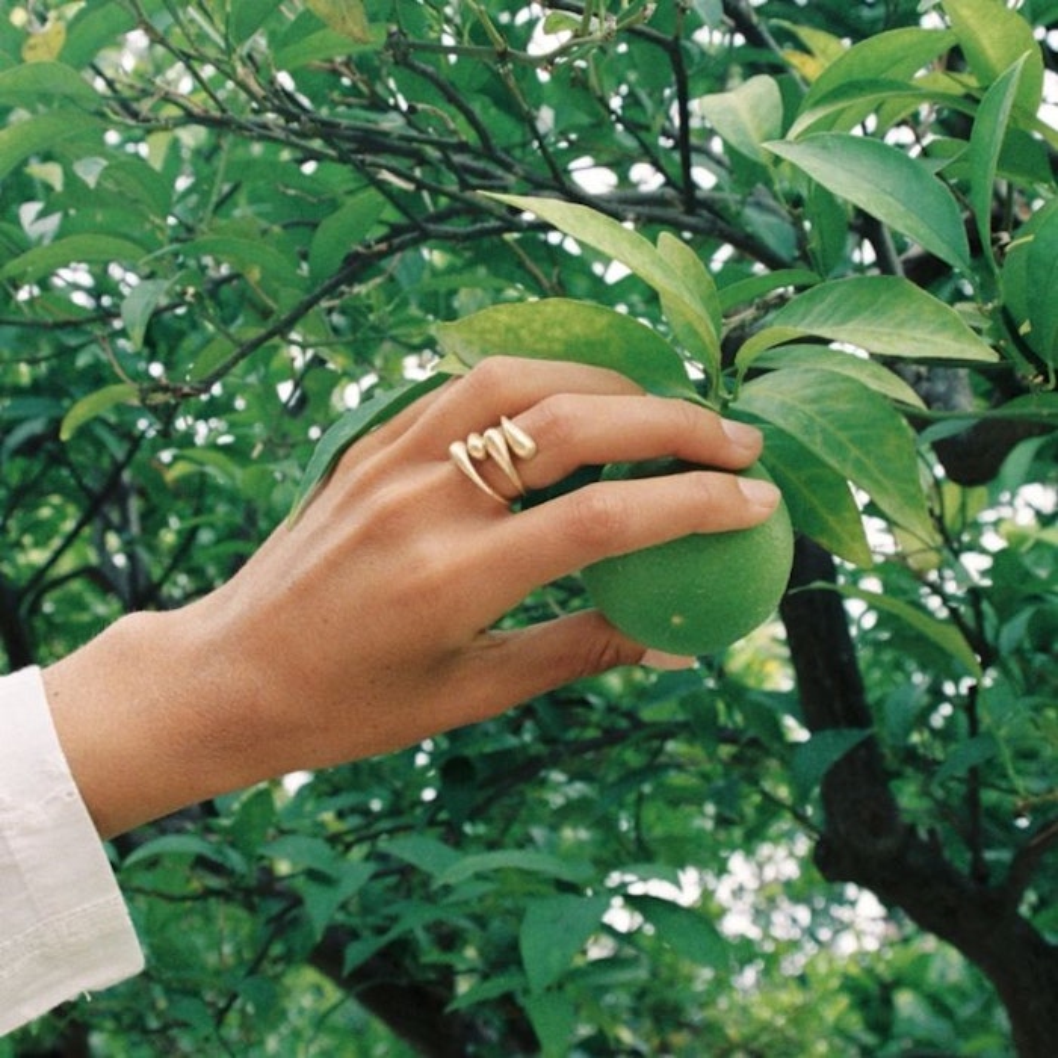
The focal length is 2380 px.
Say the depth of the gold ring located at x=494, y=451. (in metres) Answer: About 0.667 metres from the camera.
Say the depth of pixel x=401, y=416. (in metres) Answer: About 0.716 metres from the camera.
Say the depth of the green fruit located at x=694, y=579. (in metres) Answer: About 0.703 metres from the camera.
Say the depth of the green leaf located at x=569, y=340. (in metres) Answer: About 0.685 metres from the camera.
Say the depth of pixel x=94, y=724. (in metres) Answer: About 0.756 metres from the camera.
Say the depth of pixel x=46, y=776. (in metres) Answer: About 0.758 metres from the camera.
